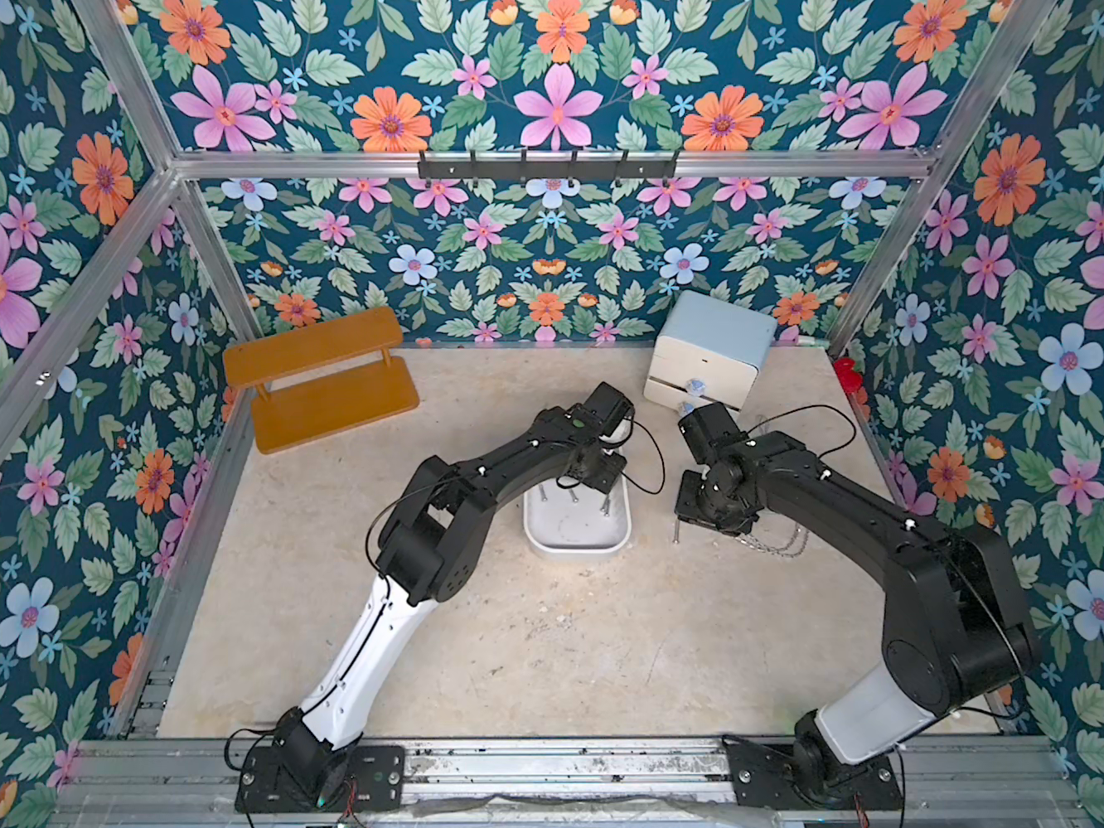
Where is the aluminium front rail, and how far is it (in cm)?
(994, 801), 73.9 cm
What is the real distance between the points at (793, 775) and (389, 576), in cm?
55.1
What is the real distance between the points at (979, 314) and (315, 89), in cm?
102.1
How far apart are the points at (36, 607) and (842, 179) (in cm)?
128.8
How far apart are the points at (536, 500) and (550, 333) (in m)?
0.39
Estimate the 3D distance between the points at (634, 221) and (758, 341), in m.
0.29
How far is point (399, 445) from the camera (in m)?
1.09
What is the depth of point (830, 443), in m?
1.09
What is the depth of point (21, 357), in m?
0.68
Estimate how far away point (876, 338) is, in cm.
113.9
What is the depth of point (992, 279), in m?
0.86
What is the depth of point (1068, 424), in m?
0.75
